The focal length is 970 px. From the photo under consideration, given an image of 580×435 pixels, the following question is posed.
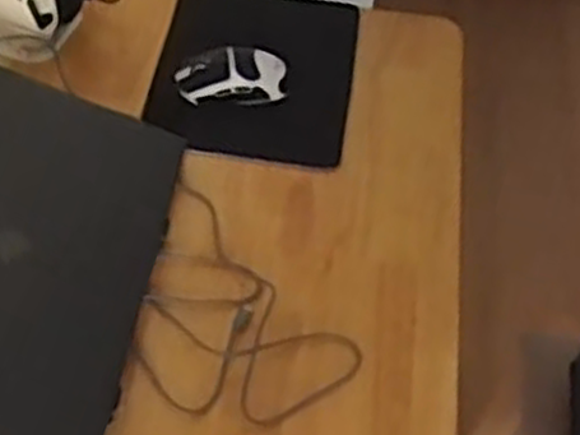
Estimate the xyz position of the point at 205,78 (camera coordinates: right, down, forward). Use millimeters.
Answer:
(-87, -144, 1000)

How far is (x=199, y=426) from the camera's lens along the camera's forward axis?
2.588ft

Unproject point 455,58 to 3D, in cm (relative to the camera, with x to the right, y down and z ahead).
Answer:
(18.3, -17.6, 109.5)

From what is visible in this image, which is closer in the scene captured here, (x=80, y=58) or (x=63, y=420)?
(x=63, y=420)

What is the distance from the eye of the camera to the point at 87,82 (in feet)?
3.28

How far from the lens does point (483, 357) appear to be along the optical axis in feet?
5.15

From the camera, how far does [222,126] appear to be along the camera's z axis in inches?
39.58

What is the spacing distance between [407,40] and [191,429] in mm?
528

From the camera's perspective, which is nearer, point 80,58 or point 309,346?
point 309,346

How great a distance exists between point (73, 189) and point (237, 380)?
0.782ft

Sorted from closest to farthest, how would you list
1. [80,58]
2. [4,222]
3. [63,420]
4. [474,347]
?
[63,420] < [4,222] < [80,58] < [474,347]

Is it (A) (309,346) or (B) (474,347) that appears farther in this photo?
(B) (474,347)

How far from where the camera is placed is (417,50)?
1088 mm

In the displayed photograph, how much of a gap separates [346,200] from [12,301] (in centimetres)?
34.0

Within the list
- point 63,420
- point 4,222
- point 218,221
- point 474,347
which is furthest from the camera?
point 474,347

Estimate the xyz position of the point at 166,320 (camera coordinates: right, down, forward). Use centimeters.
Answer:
(-11.0, 9.2, 85.0)

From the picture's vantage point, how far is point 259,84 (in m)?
1.00

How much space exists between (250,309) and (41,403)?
20.9 centimetres

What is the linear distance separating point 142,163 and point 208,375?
0.756 feet

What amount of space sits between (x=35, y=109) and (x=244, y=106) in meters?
0.22

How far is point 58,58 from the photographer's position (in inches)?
39.41

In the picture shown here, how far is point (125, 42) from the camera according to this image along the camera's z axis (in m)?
1.05

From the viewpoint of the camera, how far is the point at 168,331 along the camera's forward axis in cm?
84.1
